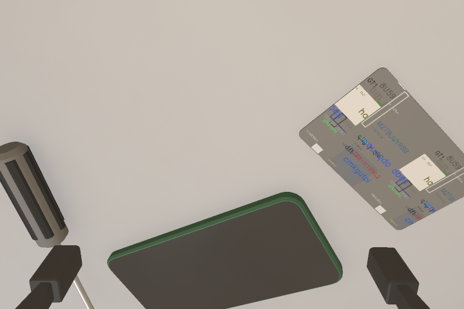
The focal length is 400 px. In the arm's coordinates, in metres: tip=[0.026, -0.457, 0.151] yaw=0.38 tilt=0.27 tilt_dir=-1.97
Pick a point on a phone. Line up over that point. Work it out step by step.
Phone: at (231, 258)
Spot straight below the gripper: (258, 134)
Gap right in the picture ≈ -0.013 m
Gap up in the picture ≈ -0.089 m
Picture right, in the arm's axes = (cos(yaw), sin(yaw)) = (cos(0.38), sin(0.38)) = (0.929, 0.371)
Picture up, in the arm's axes = (-sin(yaw), cos(yaw)) = (-0.371, 0.929)
Move = gap right · picture right + gap up · picture up = -0.013 · (0.929, 0.371) + (-0.089) · (-0.371, 0.929) = (0.021, -0.088) m
Target = tip + move = (0.026, -0.457) + (0.021, -0.088) = (0.047, -0.545) m
Length of the move = √(0.021² + (-0.088)²) = 0.090 m
Lined up before the move (within 0.02 m)? 0.090 ≥ 0.02, so no
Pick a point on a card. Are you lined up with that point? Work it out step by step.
Card: at (392, 151)
Spot straight below the gripper: (258, 134)
Gap right in the picture ≈ 0.069 m
Gap up in the picture ≈ -0.002 m
Picture right, in the arm's axes = (cos(yaw), sin(yaw)) = (cos(0.38), sin(0.38)) = (0.929, 0.371)
Picture up, in the arm's axes = (-sin(yaw), cos(yaw)) = (-0.371, 0.929)
Move = gap right · picture right + gap up · picture up = 0.069 · (0.929, 0.371) + (-0.002) · (-0.371, 0.929) = (0.065, 0.024) m
Target = tip + move = (0.026, -0.457) + (0.065, 0.024) = (0.091, -0.433) m
Length of the move = √(0.065² + 0.024²) = 0.069 m
Lined up (within 0.02 m)? 0.069 ≥ 0.02, so no
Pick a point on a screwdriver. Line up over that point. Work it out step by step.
Screwdriver: at (32, 198)
Spot straight below the gripper: (258, 134)
Gap right in the picture ≈ -0.137 m
Gap up in the picture ≈ -0.051 m
Picture right, in the arm's axes = (cos(yaw), sin(yaw)) = (cos(0.38), sin(0.38)) = (0.929, 0.371)
Picture up, in the arm's axes = (-sin(yaw), cos(yaw)) = (-0.371, 0.929)
Move = gap right · picture right + gap up · picture up = -0.137 · (0.929, 0.371) + (-0.051) · (-0.371, 0.929) = (-0.108, -0.098) m
Target = tip + move = (0.026, -0.457) + (-0.108, -0.098) = (-0.082, -0.555) m
Length of the move = √((-0.108)² + (-0.098)²) = 0.146 m
Lined up before the move (within 0.02 m)? 0.146 ≥ 0.02, so no
